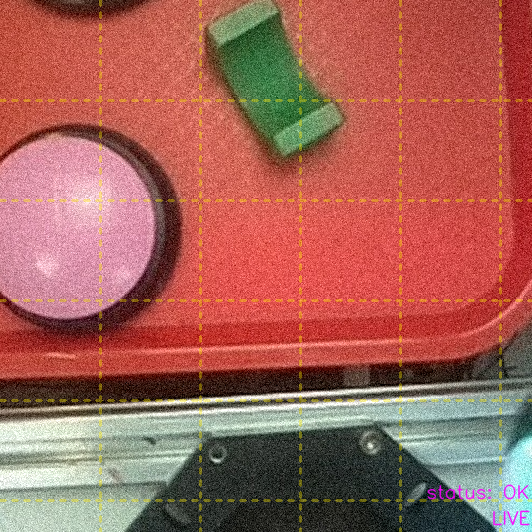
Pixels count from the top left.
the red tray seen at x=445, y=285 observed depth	31.0 cm
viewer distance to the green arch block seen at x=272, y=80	29.7 cm
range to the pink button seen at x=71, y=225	27.5 cm
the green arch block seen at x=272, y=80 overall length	6.3 cm
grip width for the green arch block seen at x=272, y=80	3.1 cm
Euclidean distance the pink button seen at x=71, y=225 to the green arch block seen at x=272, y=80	10.3 cm
